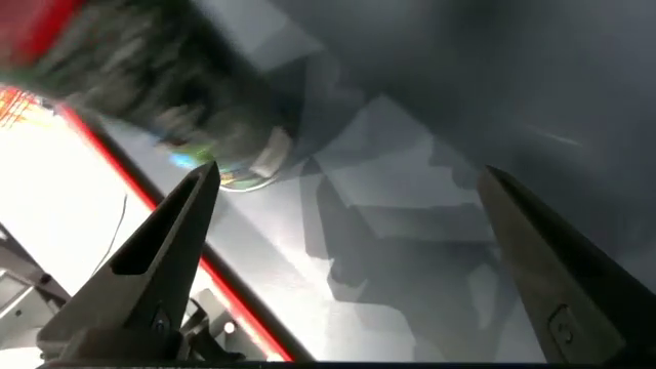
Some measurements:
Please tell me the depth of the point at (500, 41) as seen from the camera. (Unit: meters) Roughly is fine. 0.20 meters
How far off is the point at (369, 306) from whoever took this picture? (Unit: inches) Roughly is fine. 8 inches
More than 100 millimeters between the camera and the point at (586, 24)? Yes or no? Yes
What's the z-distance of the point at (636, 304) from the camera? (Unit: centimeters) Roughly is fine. 7 centimeters
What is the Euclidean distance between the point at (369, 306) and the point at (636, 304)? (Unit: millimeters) 138 millimeters
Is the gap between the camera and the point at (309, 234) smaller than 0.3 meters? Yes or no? Yes
